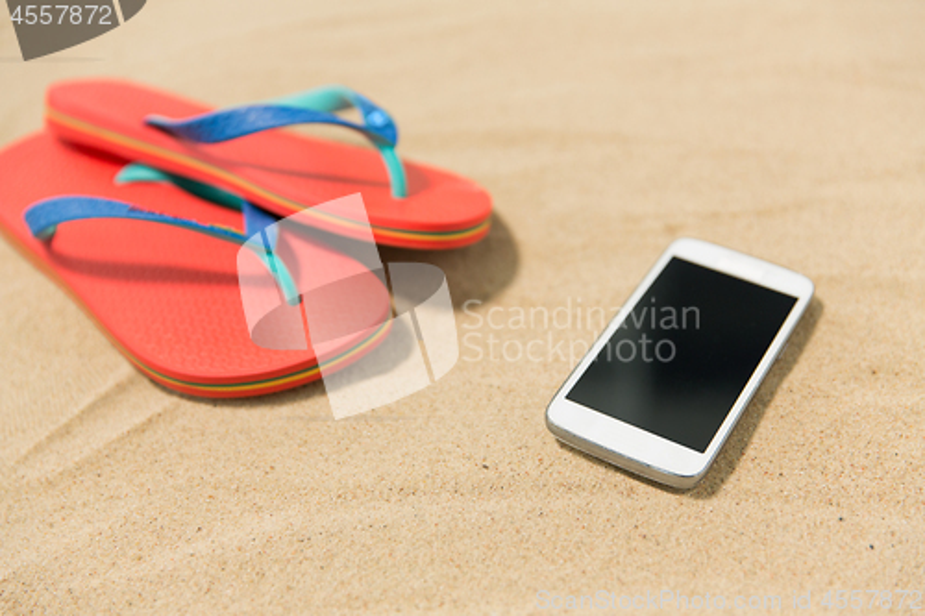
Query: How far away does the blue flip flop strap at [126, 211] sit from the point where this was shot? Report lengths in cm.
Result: Around 49.5 centimetres.
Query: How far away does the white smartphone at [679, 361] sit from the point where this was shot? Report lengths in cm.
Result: Close to 46.7 centimetres.
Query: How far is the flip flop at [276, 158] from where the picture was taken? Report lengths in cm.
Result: It's about 54.5 centimetres away.
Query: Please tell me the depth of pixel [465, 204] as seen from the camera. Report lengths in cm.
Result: Looks like 52.2 centimetres.
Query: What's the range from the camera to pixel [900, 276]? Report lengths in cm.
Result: Close to 51.7 centimetres.
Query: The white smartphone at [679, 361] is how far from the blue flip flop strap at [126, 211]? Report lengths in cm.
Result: Looks like 26.1 centimetres.
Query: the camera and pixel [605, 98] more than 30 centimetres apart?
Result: Yes
